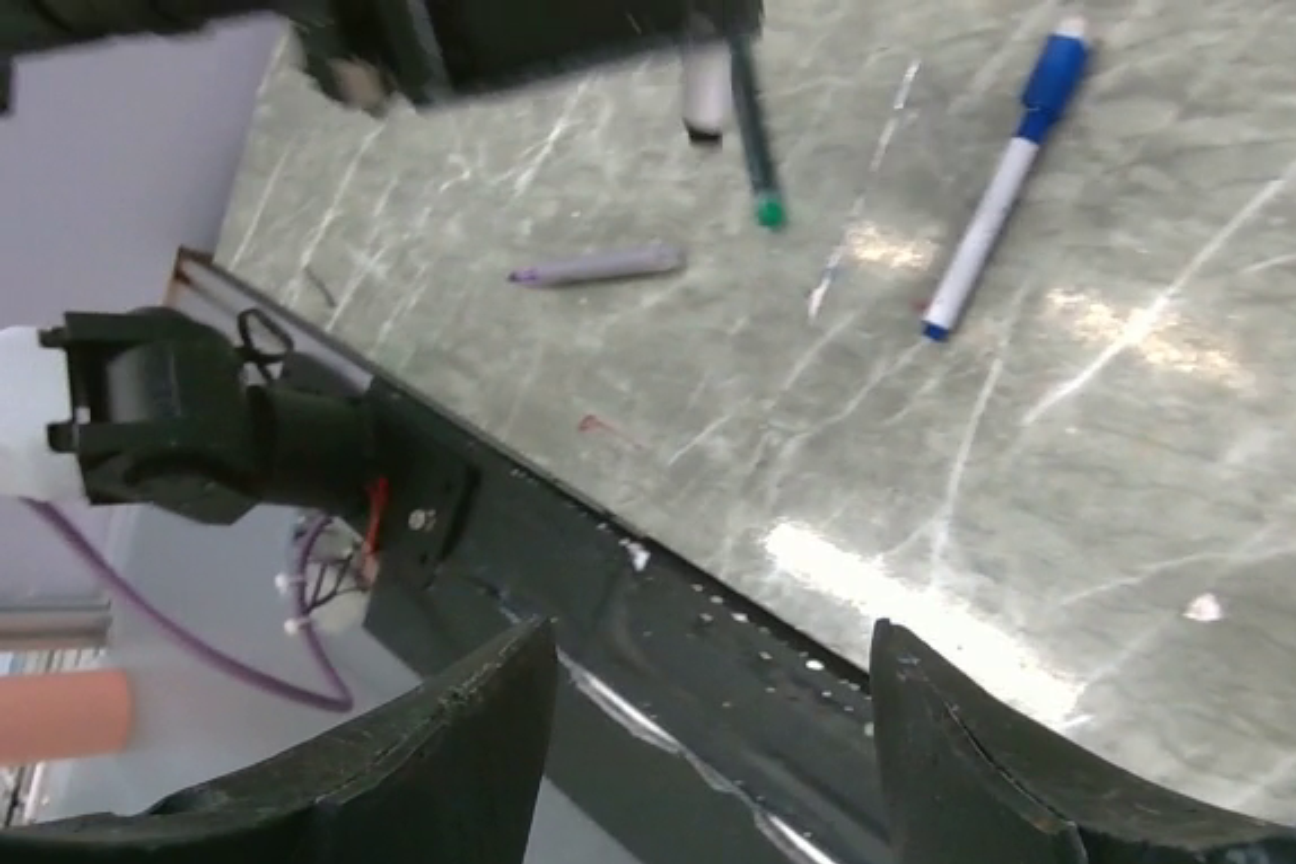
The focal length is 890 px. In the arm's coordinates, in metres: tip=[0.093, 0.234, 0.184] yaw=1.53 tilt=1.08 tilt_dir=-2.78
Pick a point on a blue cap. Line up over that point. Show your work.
Blue cap: pixel (1062, 66)
Where the gripper would land: (1045, 628)
Offset right in the picture ≈ 0.015 m
Offset up in the picture ≈ 0.182 m
Picture right, in the arm's axes = (cos(yaw), sin(yaw)) = (cos(1.53), sin(1.53)) = (0.041, 0.999)
Picture up, in the arm's axes = (-sin(yaw), cos(yaw)) = (-0.999, 0.041)
Move = offset right × picture right + offset up × picture up = 0.015 × (0.041, 0.999) + 0.182 × (-0.999, 0.041) = (-0.181, 0.022) m
New position = tip + move = (0.093, 0.234) + (-0.181, 0.022) = (-0.088, 0.256) m
Distance to move = √((-0.181)² + 0.022²) = 0.182 m
Already lined up (within 0.02 m)? 0.182 ≥ 0.02, so no
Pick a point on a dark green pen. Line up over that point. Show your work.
Dark green pen: pixel (771, 208)
Where the gripper would land: (1045, 628)
Offset right in the picture ≈ -0.103 m
Offset up in the picture ≈ 0.166 m
Picture right, in the arm's axes = (cos(yaw), sin(yaw)) = (cos(1.53), sin(1.53)) = (0.041, 0.999)
Picture up, in the arm's axes = (-sin(yaw), cos(yaw)) = (-0.999, 0.041)
Move = offset right × picture right + offset up × picture up = -0.103 × (0.041, 0.999) + 0.166 × (-0.999, 0.041) = (-0.170, -0.096) m
New position = tip + move = (0.093, 0.234) + (-0.170, -0.096) = (-0.077, 0.138) m
Distance to move = √((-0.170)² + (-0.096)²) = 0.195 m
Already lined up (within 0.02 m)? 0.195 ≥ 0.02, so no
